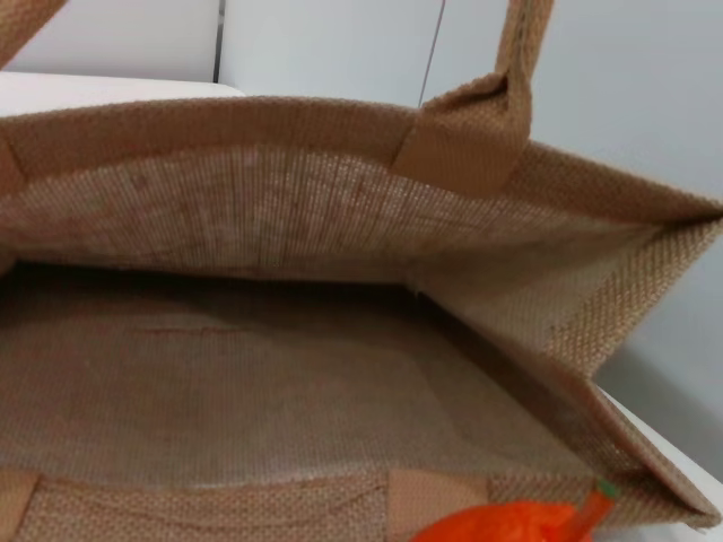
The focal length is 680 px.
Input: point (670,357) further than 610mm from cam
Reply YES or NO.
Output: NO
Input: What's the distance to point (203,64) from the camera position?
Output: The camera's distance to point (203,64) comes out to 872mm.
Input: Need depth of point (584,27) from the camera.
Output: The range from the camera to point (584,27) is 399mm.
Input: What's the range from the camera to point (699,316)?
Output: The depth at point (699,316) is 366mm.
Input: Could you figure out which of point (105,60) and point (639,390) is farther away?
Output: Checking point (105,60) against point (639,390), the farther from the camera turns out to be point (105,60).
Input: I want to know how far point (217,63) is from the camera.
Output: Along the camera's viewing axis, point (217,63) is 877mm out.
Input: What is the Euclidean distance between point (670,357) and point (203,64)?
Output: Taking depth into account, point (670,357) and point (203,64) are 690mm apart.
